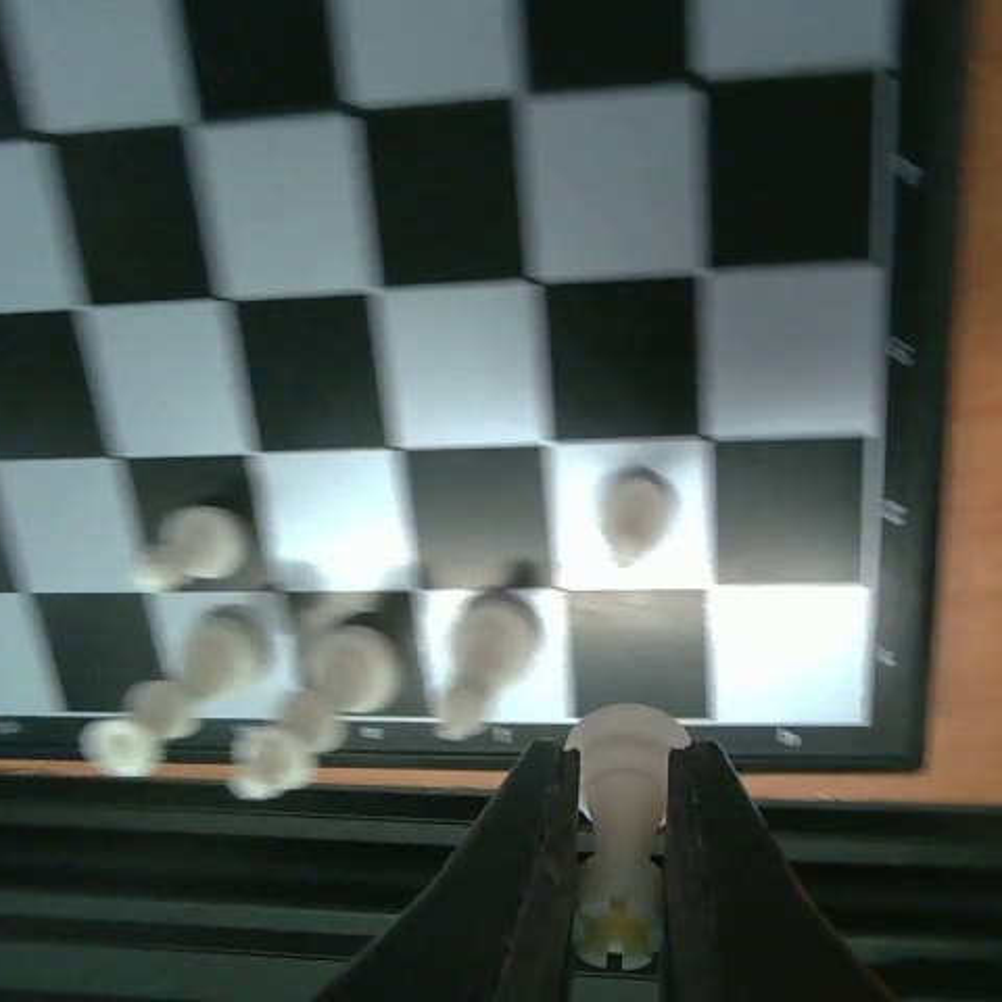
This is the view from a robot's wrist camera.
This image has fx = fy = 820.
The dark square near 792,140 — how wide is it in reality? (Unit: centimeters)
2.8

